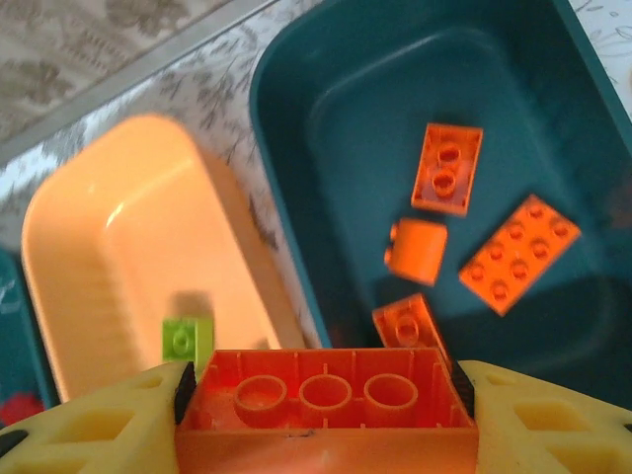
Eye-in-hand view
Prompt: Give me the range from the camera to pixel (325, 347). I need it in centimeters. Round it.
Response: 20

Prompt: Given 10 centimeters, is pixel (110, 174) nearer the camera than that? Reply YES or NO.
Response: NO

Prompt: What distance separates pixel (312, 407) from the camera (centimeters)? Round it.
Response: 7

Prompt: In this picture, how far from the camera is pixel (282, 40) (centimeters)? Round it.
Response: 22

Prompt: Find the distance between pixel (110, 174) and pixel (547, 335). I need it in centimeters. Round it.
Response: 32

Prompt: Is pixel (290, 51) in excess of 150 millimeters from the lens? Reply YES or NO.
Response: YES

